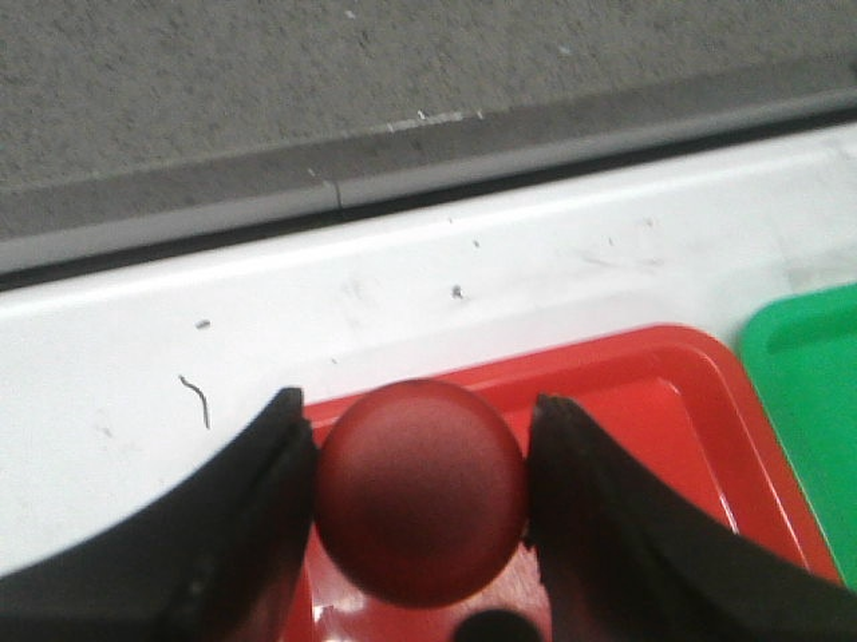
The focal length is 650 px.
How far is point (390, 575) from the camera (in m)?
0.107
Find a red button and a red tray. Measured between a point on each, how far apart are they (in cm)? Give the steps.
Red button: pixel (421, 482), depth ~ 11.0 cm
Red tray: pixel (667, 391), depth ~ 35.9 cm
Offset in the image plane ~ 13.3 cm
Depth offset = 35.9 - 11.0 = 24.9 cm
Straight-line distance = sqrt(offset in the image plane**2 + depth offset**2) = sqrt(13.3**2 + 24.9**2) = 28.2 cm
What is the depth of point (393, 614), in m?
0.312
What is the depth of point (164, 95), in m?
0.320
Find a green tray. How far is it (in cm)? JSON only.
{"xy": [798, 344], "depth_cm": 37.1}
